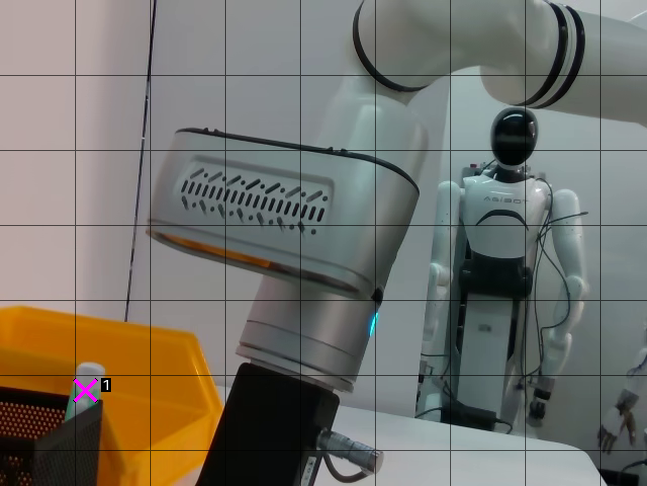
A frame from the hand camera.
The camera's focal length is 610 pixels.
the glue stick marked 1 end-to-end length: 3 cm.
